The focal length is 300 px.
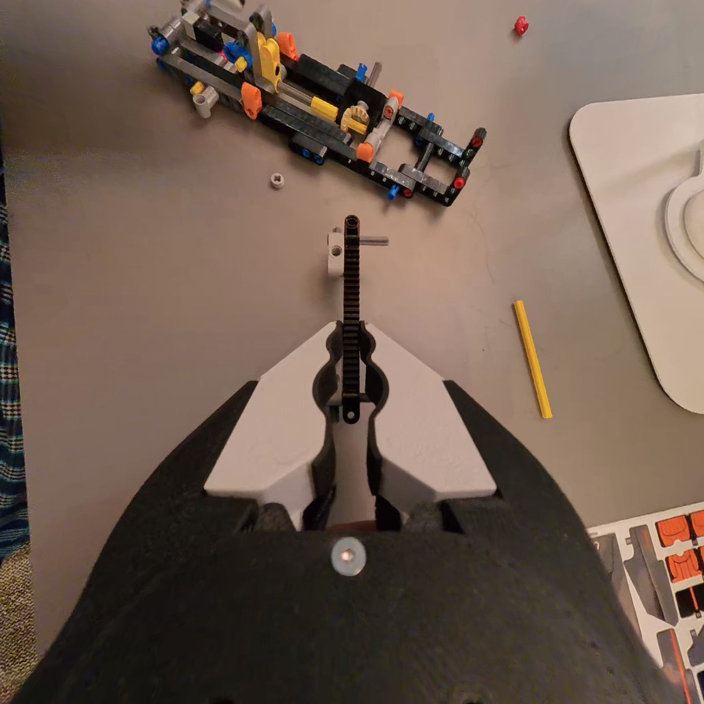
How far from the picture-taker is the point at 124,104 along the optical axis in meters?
0.17

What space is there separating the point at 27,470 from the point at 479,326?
0.24 m

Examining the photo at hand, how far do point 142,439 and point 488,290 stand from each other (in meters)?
0.21

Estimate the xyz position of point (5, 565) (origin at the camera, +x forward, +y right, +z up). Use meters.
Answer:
(0.692, -0.812, -0.500)

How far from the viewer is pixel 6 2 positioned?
175 mm

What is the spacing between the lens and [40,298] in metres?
0.15

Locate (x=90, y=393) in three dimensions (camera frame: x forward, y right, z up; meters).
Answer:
(0.148, -0.131, -0.021)

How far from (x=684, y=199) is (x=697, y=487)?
0.630 ft

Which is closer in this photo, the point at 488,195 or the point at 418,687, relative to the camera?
the point at 418,687

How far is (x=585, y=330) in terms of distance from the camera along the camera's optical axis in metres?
0.19

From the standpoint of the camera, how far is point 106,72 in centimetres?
17.7

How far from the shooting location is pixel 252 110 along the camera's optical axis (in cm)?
17.4

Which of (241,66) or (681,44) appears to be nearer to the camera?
(241,66)

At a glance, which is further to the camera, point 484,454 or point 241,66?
point 241,66

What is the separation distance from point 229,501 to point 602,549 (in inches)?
8.40

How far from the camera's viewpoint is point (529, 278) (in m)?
0.19

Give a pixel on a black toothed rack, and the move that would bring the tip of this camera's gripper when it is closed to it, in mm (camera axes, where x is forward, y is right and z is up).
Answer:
[351,304], offset (-8, -1, 8)

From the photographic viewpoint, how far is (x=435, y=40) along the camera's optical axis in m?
0.21
